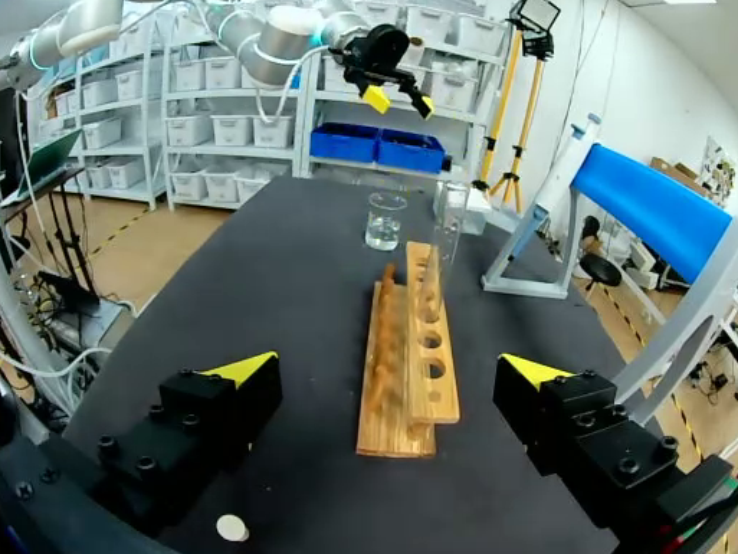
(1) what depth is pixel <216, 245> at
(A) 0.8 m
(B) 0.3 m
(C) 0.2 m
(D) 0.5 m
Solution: D
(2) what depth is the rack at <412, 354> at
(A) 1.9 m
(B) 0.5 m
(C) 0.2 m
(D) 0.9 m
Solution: C
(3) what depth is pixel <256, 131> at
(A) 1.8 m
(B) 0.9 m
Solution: A
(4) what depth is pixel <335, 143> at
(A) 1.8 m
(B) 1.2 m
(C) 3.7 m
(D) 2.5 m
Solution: A
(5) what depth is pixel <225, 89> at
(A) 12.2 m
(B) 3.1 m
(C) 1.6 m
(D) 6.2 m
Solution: C
